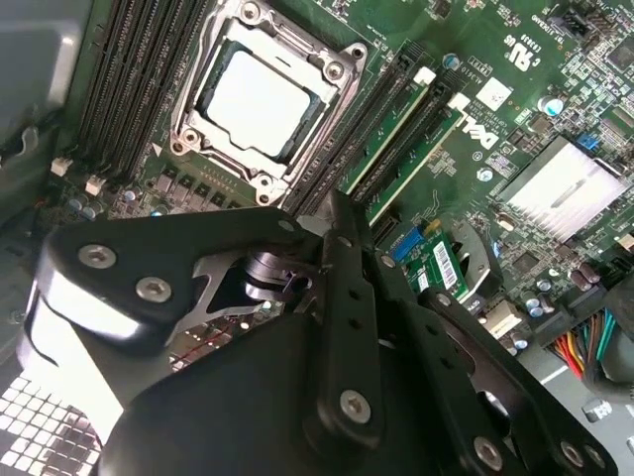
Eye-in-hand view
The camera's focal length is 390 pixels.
* **the spot at (285, 93) observed depth:** 8 inches.
* **the spot at (350, 335) observed depth:** 3 inches.
* **the spot at (517, 28) observed depth:** 7 inches.
